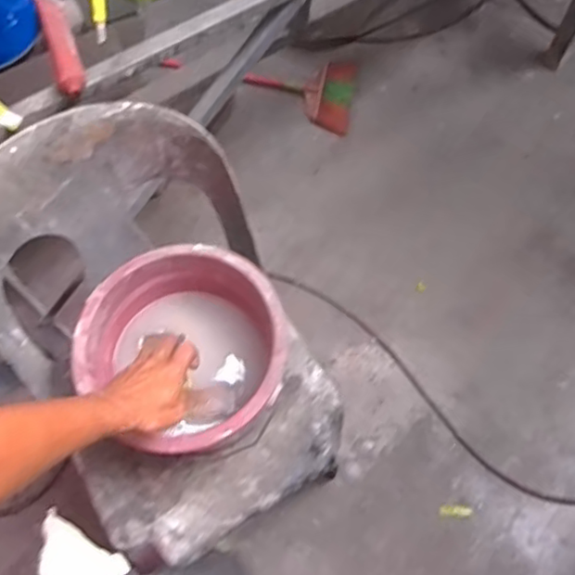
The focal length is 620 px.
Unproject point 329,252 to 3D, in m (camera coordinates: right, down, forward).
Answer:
(0.111, -0.098, 1.645)

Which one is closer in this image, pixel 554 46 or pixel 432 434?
pixel 432 434

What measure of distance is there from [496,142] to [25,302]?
1317 mm

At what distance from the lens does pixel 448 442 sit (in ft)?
4.79

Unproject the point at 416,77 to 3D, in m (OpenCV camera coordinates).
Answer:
(0.393, -0.643, 1.840)

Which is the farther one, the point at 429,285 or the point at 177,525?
the point at 429,285

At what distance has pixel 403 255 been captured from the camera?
1644 mm

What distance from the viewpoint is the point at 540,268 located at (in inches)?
62.10

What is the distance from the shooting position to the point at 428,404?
149.7cm

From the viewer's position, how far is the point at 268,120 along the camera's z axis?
69.57 inches

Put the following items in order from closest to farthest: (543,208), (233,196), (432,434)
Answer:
(233,196), (432,434), (543,208)

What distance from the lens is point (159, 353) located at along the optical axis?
72.3 cm

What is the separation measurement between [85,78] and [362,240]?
1.00 m

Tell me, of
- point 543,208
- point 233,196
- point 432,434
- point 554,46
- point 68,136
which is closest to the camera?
point 68,136

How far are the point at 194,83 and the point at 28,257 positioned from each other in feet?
2.09

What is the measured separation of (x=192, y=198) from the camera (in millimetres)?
1673

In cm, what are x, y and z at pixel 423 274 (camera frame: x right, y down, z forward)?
(35.1, -3.8, 161.6)

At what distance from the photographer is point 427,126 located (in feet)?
5.84

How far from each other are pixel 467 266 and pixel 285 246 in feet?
1.55

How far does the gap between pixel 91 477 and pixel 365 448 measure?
0.69 m

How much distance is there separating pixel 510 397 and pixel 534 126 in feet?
2.64

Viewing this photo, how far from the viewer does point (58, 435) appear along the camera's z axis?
513mm

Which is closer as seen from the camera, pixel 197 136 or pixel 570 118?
pixel 197 136
